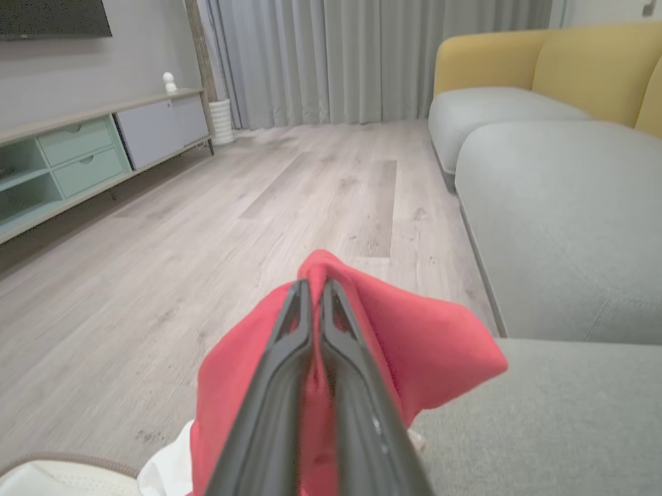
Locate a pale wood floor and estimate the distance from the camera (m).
[148, 275], 1.2 m
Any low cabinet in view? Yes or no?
yes
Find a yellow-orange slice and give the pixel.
yellow-orange slice not found
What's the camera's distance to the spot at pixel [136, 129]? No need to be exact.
1.9 m
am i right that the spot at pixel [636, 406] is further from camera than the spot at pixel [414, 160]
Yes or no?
no
